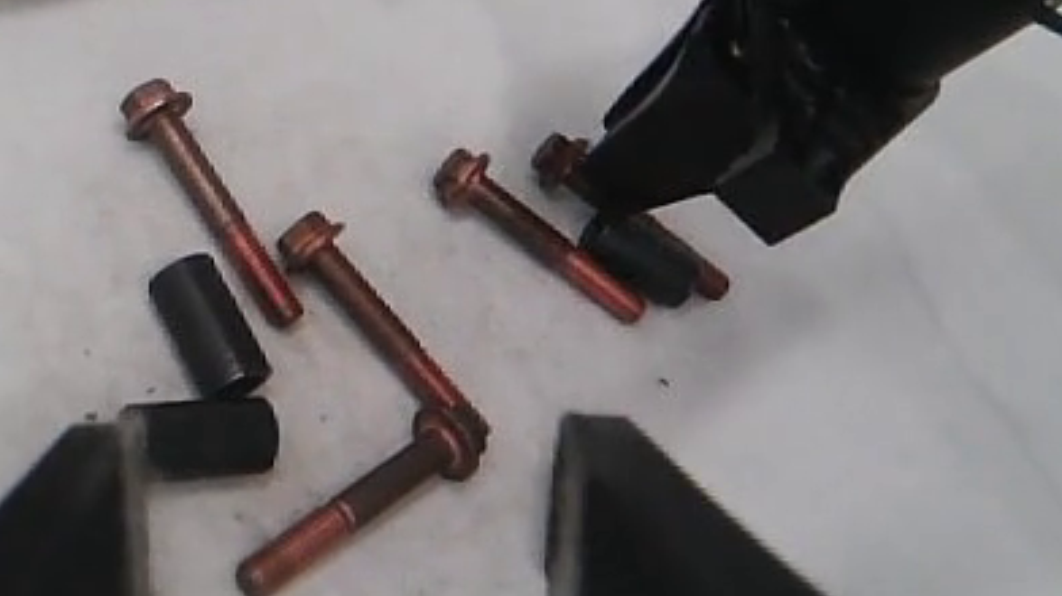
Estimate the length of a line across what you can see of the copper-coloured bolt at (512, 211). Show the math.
Physical size ≈ 7.1 cm
Edges: (442, 165), (643, 298)
Apparent size = sqrt((643 - 442)^2 + (298 - 165)^2) = 241 px
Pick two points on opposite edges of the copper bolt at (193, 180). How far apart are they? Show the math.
Physical size ≈ 6.7 cm
Edges: (143, 84), (263, 312)
Apparent size = sqrt((263 - 143)^2 + (312 - 84)^2) = 258 px
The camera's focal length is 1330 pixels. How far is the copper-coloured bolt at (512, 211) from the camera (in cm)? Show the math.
Distance = focal length * physical size / apparent size = 1330 * 7.1 / 241 = 39.2 cm
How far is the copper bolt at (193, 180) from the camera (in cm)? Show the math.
Distance = focal length * physical size / apparent size = 1330 * 6.7 / 258 = 34.5 cm
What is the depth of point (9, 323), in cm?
30.7
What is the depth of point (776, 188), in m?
0.351
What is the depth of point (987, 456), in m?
0.429
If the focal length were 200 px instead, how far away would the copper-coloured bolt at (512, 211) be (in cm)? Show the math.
Distance = focal length * physical size / apparent size = 200 * 7.1 / 241 = 5.9 cm
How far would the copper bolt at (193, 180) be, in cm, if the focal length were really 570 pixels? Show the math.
Distance = focal length * physical size / apparent size = 570 * 6.7 / 258 = 14.8 cm
